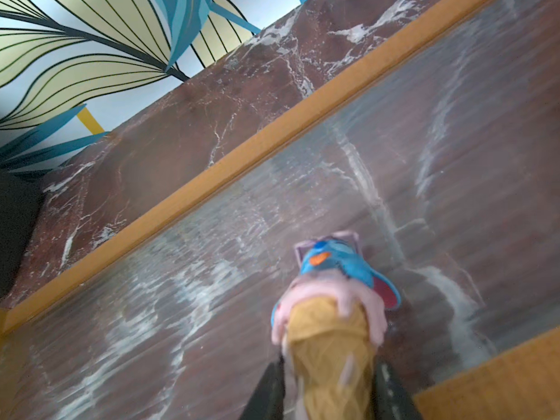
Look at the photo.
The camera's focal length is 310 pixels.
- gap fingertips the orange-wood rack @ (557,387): 0.07 metres
